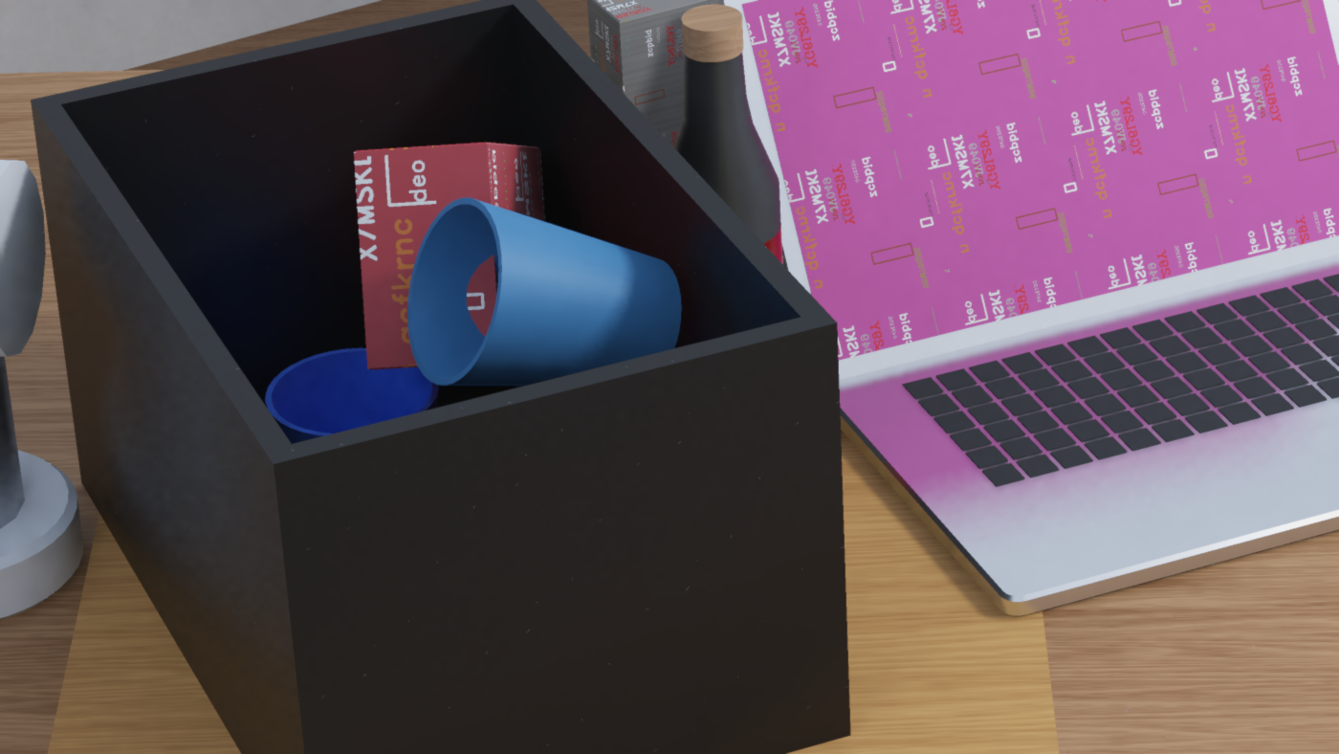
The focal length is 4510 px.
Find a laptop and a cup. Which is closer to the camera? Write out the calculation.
Laptop: pixel (1070, 269), depth ≈ 238.4 cm
Cup: pixel (538, 300), depth ≈ 204.2 cm
Compare the depths: 204.2 < 238.4
Closer to the camera: cup
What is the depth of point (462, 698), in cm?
199.0
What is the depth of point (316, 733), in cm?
196.8
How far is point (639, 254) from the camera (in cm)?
210.4
